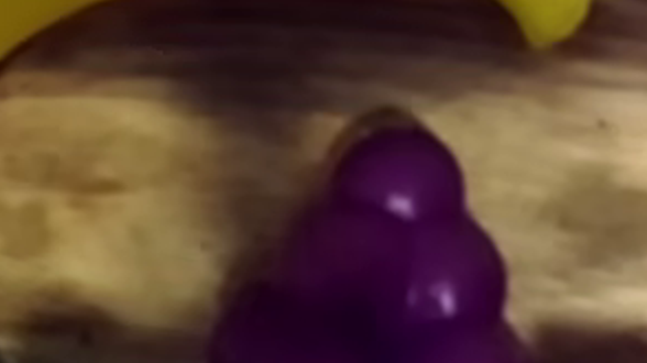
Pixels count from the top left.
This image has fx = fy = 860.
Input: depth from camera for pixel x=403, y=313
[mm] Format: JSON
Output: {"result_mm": 107}
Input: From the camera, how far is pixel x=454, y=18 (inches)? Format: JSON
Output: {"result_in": 5}
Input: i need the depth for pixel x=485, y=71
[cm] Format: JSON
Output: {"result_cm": 13}
